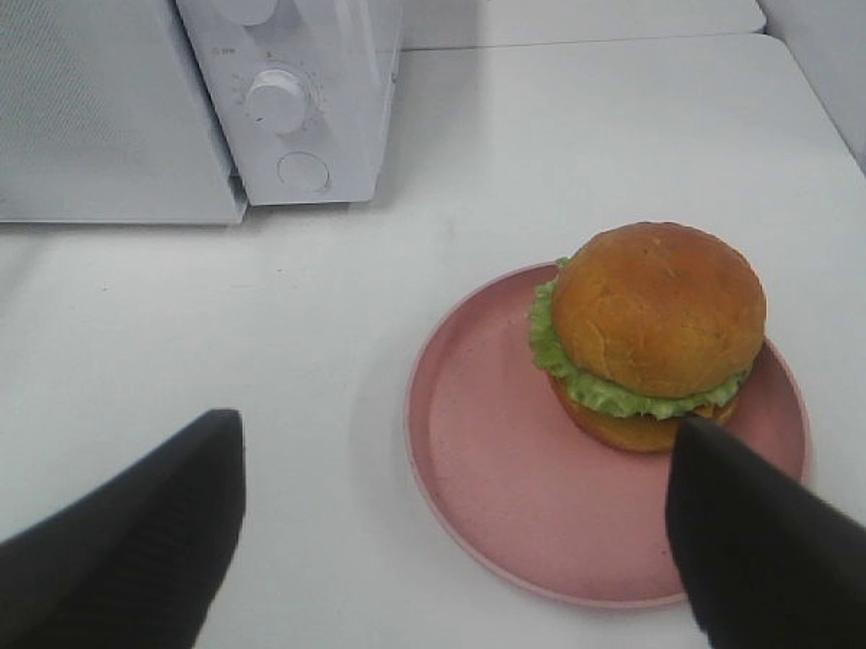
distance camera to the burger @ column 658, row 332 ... 13.1 inches.
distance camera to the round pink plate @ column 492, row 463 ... 15.2 inches.
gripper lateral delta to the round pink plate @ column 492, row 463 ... Right 0.8 inches.
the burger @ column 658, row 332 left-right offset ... Right 3.7 inches.
